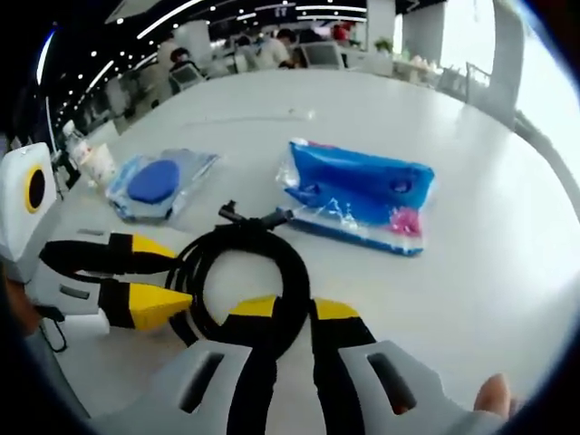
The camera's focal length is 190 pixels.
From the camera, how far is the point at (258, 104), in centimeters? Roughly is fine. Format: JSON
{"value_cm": 37}
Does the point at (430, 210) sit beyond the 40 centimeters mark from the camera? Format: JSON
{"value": false}
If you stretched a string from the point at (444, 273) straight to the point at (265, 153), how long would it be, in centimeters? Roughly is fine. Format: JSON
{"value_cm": 24}
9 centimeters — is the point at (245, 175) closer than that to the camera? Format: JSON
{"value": false}
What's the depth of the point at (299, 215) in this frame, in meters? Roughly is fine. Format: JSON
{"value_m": 0.15}
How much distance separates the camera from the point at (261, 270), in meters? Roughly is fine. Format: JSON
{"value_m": 0.14}
